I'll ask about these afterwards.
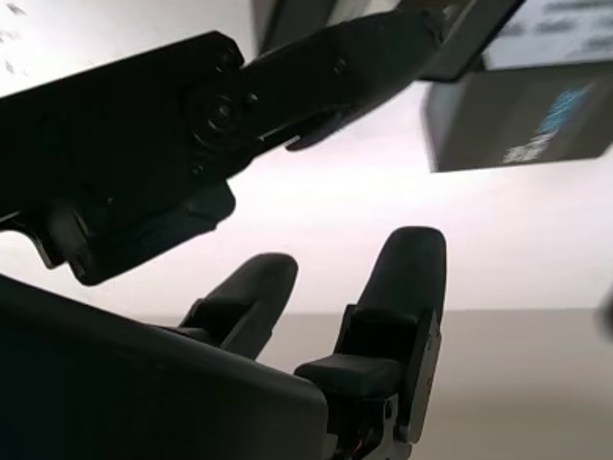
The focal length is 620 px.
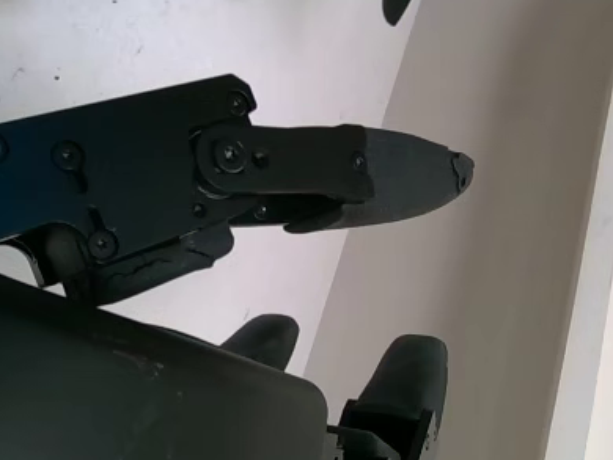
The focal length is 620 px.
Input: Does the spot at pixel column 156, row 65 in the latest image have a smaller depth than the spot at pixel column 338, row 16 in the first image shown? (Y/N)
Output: N
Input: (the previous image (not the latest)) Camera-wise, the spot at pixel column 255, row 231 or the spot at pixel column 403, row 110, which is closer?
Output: The spot at pixel column 403, row 110
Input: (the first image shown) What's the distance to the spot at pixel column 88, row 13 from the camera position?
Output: 251 mm
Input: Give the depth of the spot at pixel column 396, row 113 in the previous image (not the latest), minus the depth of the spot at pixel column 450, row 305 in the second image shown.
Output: -201 mm
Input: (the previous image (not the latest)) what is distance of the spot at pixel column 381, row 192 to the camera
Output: 435 mm
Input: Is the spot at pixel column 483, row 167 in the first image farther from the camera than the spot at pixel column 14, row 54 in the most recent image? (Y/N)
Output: Y
